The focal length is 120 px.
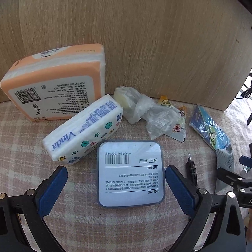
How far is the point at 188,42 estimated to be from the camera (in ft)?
0.34

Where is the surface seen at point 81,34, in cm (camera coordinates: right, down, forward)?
(-4.4, -9.7, 9.1)

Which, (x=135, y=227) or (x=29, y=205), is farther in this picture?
(x=135, y=227)

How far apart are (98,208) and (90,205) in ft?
0.03

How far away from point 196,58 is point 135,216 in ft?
0.73

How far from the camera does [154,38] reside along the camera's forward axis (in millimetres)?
105

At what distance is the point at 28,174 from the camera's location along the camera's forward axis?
113mm

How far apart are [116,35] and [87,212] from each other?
0.21 meters

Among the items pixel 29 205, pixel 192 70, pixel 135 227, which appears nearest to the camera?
pixel 29 205

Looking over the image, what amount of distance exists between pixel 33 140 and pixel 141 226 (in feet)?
0.63

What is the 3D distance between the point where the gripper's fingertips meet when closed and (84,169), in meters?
0.04

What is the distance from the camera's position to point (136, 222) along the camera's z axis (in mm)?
116

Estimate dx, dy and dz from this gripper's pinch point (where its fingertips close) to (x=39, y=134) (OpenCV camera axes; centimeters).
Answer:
(-11.6, -2.9, 1.2)

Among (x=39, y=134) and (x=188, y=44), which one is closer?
(x=188, y=44)

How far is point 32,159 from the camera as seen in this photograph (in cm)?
12.3

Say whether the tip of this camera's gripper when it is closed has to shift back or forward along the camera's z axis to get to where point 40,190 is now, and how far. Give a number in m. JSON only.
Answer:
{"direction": "back", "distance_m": 0.070}

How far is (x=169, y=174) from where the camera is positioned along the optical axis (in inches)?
4.14

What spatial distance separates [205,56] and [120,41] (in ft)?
0.38

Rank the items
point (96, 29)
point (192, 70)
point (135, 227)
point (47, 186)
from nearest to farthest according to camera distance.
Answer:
point (47, 186) < point (96, 29) < point (135, 227) < point (192, 70)

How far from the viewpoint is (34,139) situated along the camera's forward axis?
135 mm

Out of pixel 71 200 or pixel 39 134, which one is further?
pixel 39 134

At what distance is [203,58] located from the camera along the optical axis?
0.12 m

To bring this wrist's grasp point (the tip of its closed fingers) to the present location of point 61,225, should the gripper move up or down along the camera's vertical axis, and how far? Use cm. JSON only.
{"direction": "down", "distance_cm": 9.2}

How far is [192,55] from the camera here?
119mm

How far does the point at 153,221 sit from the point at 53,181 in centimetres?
13.3

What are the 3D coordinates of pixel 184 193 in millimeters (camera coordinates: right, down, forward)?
(46, 50, 72)

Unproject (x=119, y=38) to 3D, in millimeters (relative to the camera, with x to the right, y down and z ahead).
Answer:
(-5, -95, 105)
